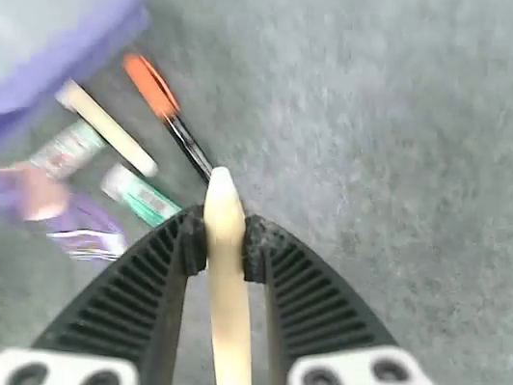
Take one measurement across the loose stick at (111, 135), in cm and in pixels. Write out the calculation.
Physical span ≈ 7.9 cm
Edge pixels: (63, 88), (153, 175)
Span in pixels = √((153 − 63)² + (175 − 88)²) = 125 px
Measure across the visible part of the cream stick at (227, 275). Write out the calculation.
Physical span ≈ 1.1 cm
Edge pixels: (207, 277), (243, 275)
Span in pixels = √((243 − 207)² + (277 − 275)²) = 36 px
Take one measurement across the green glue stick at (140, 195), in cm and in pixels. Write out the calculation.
Physical span ≈ 1.9 cm
Edge pixels: (131, 209), (148, 184)
Span in pixels = √((148 − 131)² + (209 − 184)²) = 30 px
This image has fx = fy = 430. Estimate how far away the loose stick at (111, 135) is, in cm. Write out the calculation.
Depth = focal length × physical span ÷ span in pixels = 430 × 7.9 ÷ 125 = 27.2 cm
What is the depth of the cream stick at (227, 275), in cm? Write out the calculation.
Depth = focal length × physical span ÷ span in pixels = 430 × 1.1 ÷ 36 = 13.1 cm
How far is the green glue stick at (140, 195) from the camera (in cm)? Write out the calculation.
Depth = focal length × physical span ÷ span in pixels = 430 × 1.9 ÷ 30 = 27.2 cm
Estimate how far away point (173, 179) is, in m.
0.288
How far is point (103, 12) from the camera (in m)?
0.291
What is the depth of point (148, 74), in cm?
28.6
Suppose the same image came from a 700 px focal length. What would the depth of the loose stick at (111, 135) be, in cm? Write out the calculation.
Depth = focal length × physical span ÷ span in pixels = 700 × 7.9 ÷ 125 = 44.2 cm
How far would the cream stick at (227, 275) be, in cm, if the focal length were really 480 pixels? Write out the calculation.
Depth = focal length × physical span ÷ span in pixels = 480 × 1.1 ÷ 36 = 14.7 cm
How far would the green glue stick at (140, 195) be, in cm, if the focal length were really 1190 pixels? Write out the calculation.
Depth = focal length × physical span ÷ span in pixels = 1190 × 1.9 ÷ 30 = 75.4 cm
